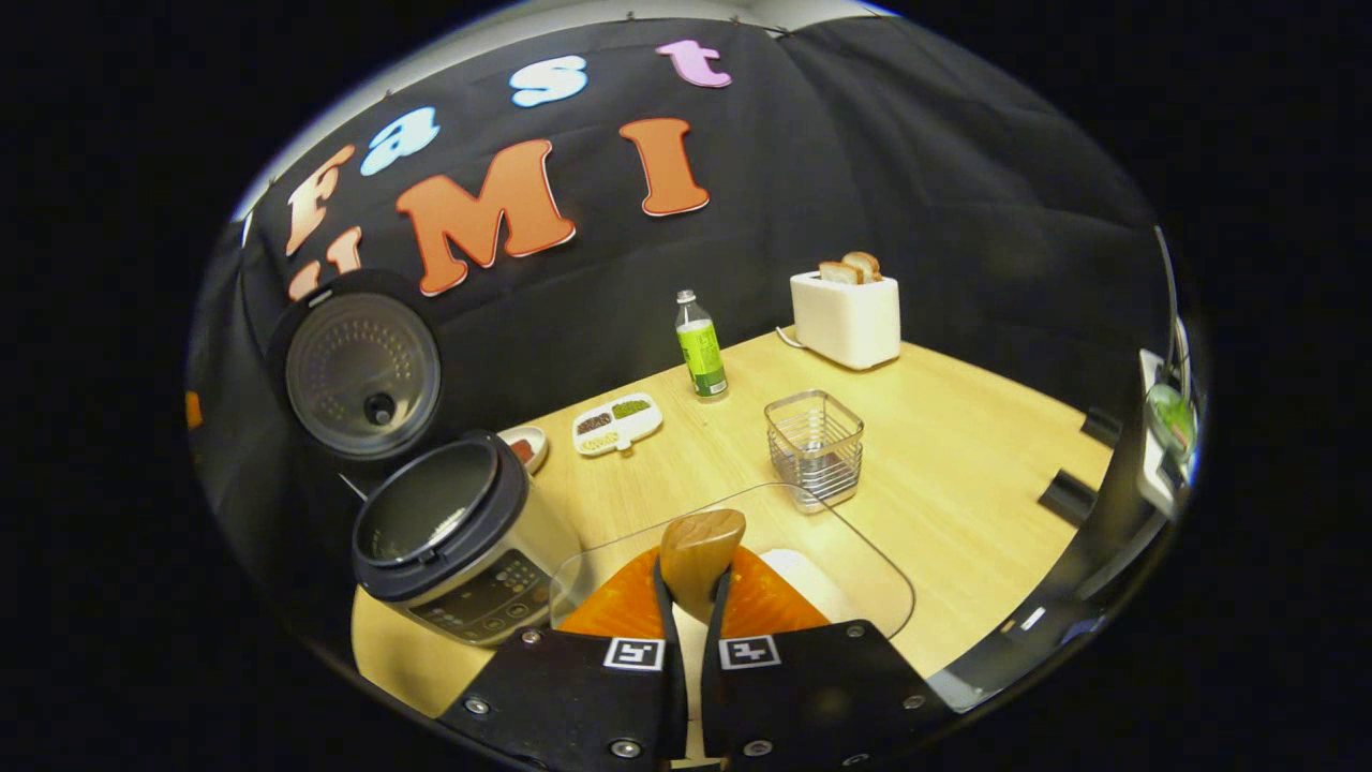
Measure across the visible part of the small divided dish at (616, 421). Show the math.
Real size ≈ 17.2 cm
Opposite edges: (574, 443), (659, 407)
Size in pixels = sqrt((659 - 574)^2 + (443 - 407)^2) = 92 px
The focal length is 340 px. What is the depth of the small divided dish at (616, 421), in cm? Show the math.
Depth = focal length * real size / size in pixels = 340 * 17.2 / 92 = 63.6 cm
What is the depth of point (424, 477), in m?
0.28
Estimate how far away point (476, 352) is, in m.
0.66
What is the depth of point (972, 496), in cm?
24.7
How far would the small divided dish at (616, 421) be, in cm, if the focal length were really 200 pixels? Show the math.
Depth = focal length * real size / size in pixels = 200 * 17.2 / 92 = 37.4 cm
